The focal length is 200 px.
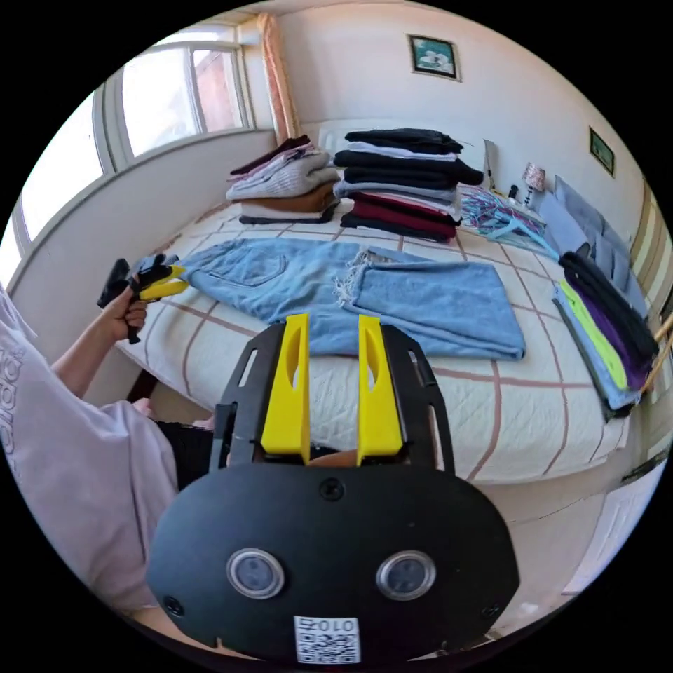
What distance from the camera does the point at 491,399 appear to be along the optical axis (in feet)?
0.81

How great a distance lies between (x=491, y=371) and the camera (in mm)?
271

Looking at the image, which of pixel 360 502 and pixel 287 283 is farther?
pixel 287 283

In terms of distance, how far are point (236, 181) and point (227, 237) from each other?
0.719 ft

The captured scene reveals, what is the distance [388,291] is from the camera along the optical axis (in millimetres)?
365

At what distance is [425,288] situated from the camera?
373 millimetres

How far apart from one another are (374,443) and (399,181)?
57.5 centimetres

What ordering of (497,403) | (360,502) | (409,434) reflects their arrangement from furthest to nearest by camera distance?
(497,403) > (409,434) > (360,502)

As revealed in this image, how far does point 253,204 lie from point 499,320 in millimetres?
838

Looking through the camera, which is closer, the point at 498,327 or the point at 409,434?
the point at 409,434

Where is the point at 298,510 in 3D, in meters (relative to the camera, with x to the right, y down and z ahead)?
(-0.010, 0.044, 0.040)

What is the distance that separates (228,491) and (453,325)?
348 millimetres

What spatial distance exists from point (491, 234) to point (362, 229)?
1.711 ft

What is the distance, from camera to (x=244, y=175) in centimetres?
50.0

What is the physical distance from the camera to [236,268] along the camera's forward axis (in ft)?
1.43

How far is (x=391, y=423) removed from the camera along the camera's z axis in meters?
0.07

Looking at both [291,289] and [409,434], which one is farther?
[291,289]

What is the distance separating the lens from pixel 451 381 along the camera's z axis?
27.3cm

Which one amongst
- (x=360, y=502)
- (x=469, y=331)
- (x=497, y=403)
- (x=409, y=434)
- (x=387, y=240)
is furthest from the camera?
(x=387, y=240)

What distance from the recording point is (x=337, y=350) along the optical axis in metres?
0.30

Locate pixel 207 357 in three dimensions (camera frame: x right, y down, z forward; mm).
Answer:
(-252, 27, 332)

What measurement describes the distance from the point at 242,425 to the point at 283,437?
0.02 metres

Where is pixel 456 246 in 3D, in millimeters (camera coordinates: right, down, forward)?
(368, -301, 504)
